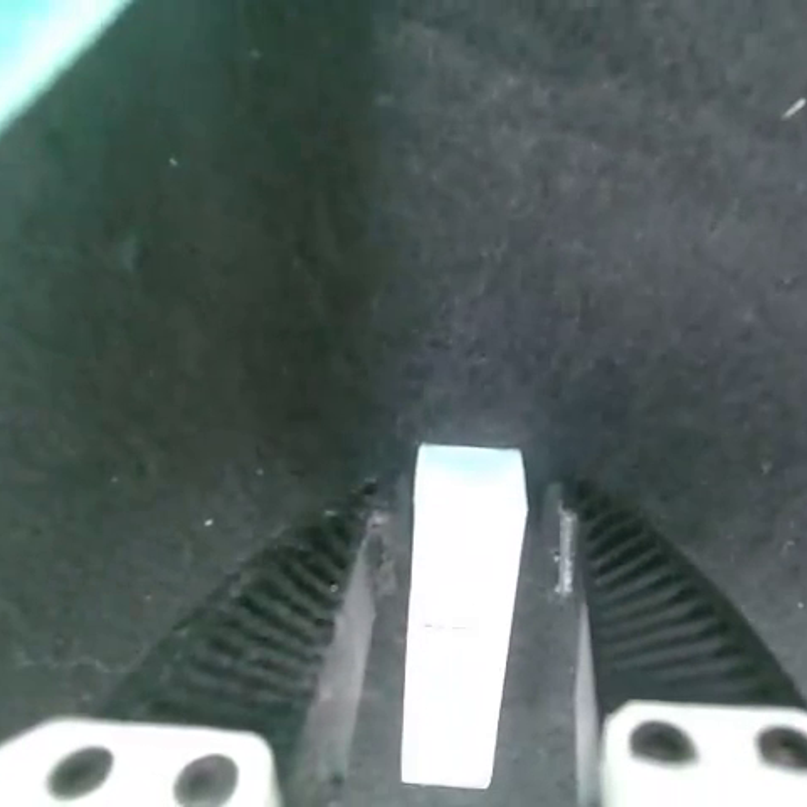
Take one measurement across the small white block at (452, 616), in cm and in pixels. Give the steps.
Physical size ≈ 1.7 cm
Opposite edges: (409, 614), (511, 619)
Apparent size = √((511 - 409)² + (619 - 614)²) = 102 px
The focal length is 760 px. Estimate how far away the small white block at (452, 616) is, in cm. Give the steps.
Depth = focal length × physical size / apparent size = 760 × 1.7 / 102 = 12.7 cm
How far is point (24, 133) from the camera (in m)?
0.102
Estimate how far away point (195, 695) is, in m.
0.086
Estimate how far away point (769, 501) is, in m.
0.127
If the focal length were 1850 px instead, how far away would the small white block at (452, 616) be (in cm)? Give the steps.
Depth = focal length × physical size / apparent size = 1850 × 1.7 / 102 = 30.8 cm
